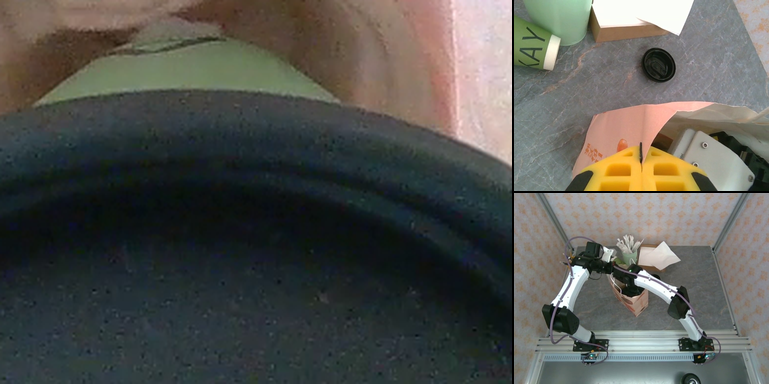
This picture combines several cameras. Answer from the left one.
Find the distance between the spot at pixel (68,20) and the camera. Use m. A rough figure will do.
0.14 metres.

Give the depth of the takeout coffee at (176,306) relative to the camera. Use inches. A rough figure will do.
2 inches.

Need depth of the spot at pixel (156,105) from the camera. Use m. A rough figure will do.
0.06 metres.

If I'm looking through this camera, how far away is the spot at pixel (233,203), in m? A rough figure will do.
0.07 metres.

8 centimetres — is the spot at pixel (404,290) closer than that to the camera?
Yes.

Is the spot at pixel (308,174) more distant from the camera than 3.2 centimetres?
Yes.

